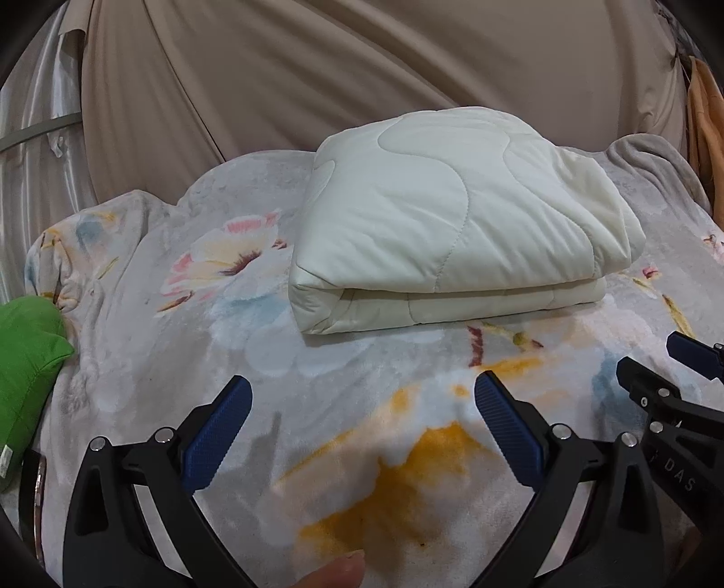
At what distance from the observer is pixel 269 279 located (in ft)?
0.871

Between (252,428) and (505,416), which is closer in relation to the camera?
(505,416)

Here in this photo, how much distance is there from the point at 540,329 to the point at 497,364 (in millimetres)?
51

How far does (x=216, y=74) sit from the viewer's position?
14.59 inches

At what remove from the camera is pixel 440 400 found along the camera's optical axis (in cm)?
14.8

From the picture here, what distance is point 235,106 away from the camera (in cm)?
43.3

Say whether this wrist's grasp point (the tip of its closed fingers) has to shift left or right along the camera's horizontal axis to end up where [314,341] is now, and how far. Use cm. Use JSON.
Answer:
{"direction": "left", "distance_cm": 3.2}

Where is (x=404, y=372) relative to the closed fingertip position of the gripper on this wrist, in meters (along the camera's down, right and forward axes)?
(0.013, 0.028, 0.036)

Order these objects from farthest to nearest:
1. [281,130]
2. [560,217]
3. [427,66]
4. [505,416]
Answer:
[281,130] → [427,66] → [560,217] → [505,416]

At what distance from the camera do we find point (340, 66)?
0.380 meters

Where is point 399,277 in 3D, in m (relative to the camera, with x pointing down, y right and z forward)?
(-0.009, 0.022, 0.150)

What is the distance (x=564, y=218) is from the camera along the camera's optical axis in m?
0.132

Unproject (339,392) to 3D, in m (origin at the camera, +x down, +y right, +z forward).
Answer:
(0.059, -0.012, 0.163)

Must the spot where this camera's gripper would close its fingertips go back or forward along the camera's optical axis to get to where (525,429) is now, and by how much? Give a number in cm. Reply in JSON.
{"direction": "back", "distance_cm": 6.5}

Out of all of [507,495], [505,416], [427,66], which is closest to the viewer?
[505,416]

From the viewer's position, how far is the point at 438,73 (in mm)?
379

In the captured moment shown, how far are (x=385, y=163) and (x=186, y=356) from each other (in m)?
0.216

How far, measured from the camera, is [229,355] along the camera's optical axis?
0.649 ft

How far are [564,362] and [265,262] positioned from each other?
290mm

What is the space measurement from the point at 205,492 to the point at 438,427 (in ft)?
0.465

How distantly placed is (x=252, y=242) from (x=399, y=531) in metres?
0.325

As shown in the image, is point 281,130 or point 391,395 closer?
point 391,395

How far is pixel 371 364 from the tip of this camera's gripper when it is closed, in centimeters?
4.8

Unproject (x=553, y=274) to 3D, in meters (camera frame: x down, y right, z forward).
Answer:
(-0.013, 0.120, 0.143)

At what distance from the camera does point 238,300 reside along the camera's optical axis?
0.816 feet

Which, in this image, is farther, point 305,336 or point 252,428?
point 305,336
